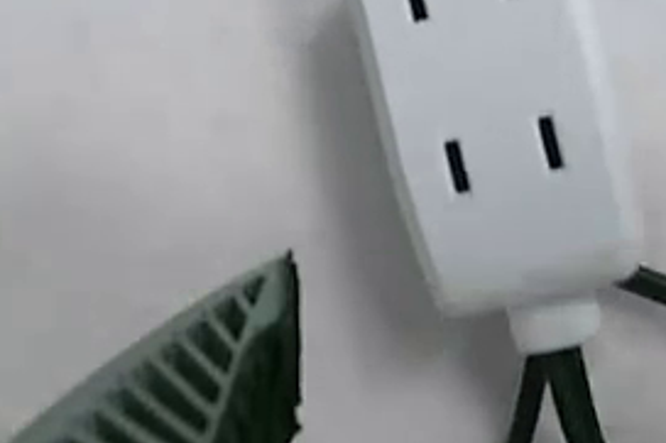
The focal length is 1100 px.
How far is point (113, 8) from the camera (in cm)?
16.3
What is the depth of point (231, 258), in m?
0.163
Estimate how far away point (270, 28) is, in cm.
16.3
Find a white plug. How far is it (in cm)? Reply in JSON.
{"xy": [471, 6], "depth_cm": 14.1}
